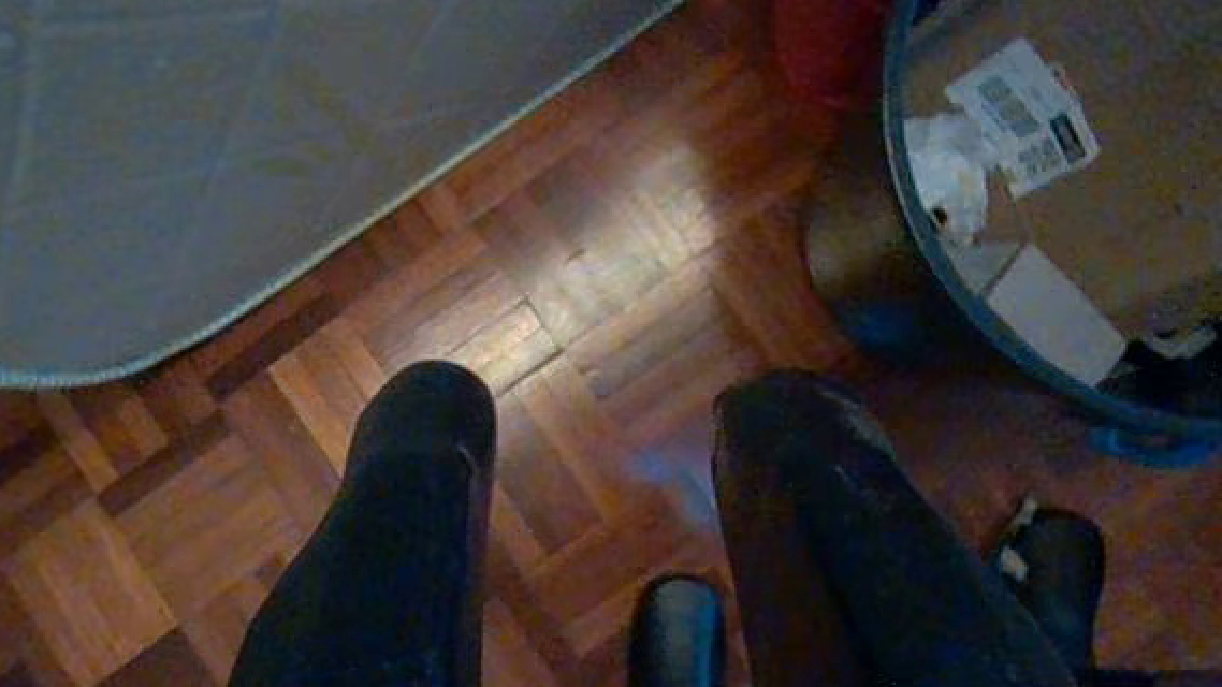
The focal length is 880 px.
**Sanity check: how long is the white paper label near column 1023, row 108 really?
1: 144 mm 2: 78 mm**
2

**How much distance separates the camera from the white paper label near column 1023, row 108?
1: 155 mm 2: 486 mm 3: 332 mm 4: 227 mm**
2

